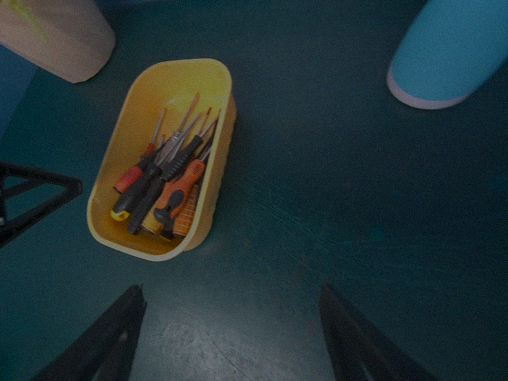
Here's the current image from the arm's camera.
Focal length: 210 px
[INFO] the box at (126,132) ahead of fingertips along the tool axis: 25.5 centimeters
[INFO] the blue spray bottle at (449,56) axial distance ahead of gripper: 15.8 centimeters
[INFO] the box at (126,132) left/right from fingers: Left by 15.1 centimeters
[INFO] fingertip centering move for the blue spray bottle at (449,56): Right by 20.0 centimeters, then up by 9.8 centimeters
